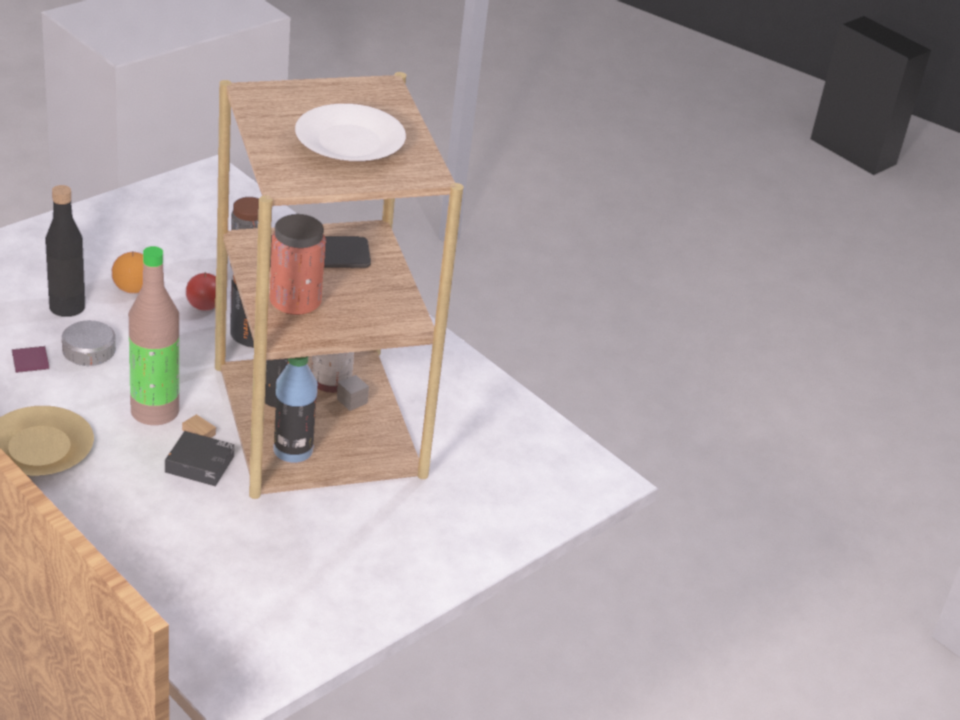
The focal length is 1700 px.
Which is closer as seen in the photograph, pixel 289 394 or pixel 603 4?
pixel 289 394

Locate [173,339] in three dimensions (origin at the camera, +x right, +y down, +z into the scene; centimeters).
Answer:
(-46.1, -3.1, 255.2)

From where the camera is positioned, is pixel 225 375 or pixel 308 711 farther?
pixel 308 711

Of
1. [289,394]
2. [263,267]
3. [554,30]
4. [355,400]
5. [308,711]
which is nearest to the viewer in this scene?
[263,267]

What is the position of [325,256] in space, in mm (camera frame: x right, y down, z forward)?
(-233, -156, 2559)

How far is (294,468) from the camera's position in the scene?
257.2 centimetres

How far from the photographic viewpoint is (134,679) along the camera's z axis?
6.644 ft

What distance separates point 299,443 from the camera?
8.401 ft

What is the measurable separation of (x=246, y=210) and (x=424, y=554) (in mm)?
757

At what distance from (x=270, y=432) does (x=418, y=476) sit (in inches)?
9.52

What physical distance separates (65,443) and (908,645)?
1.882m

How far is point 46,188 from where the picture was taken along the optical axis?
14.972 feet

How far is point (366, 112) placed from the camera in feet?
7.840

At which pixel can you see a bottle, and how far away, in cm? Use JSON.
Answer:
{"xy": [154, 347], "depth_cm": 253.9}

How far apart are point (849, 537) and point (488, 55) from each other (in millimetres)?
2279

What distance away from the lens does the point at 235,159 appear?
164.64 inches

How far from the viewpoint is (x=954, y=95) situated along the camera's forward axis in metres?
5.321

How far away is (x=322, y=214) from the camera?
461.0 centimetres
